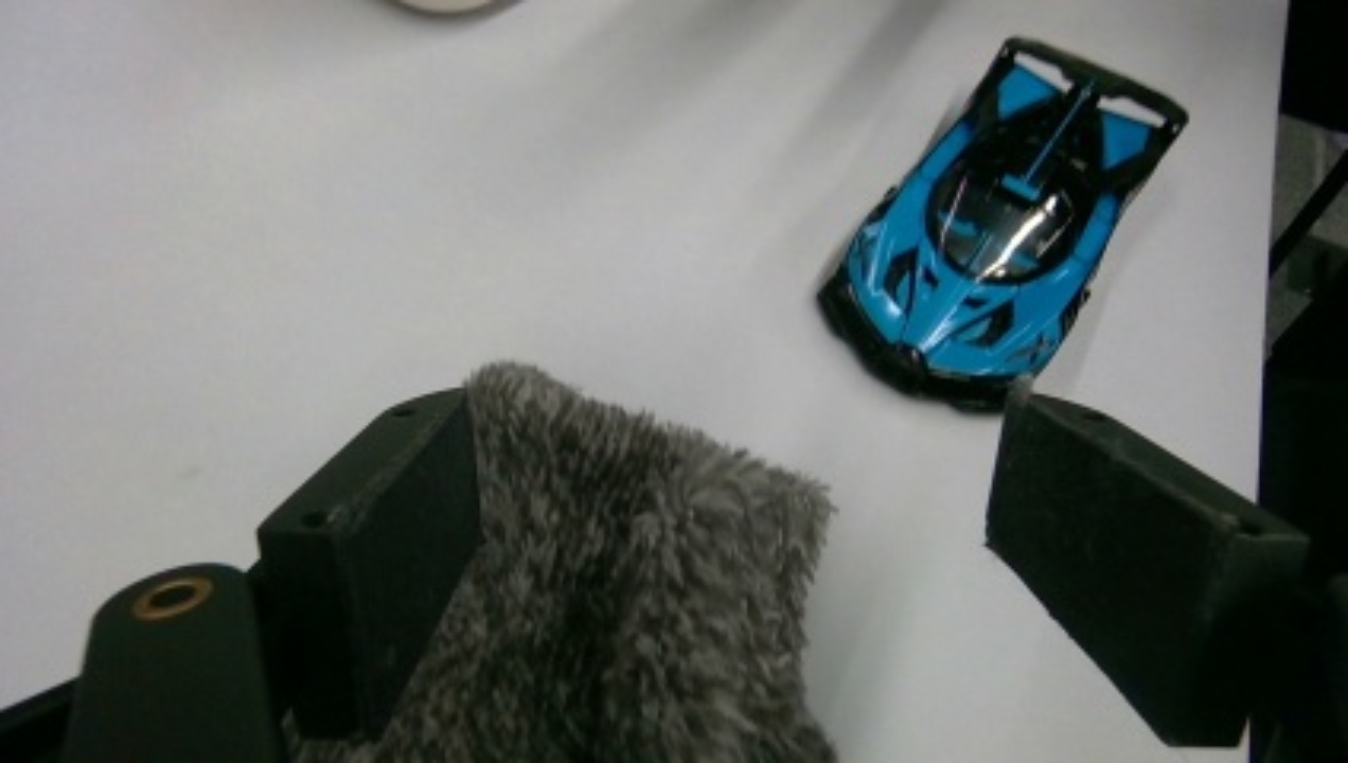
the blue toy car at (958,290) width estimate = 63 mm
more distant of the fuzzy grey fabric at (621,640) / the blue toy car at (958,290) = the blue toy car
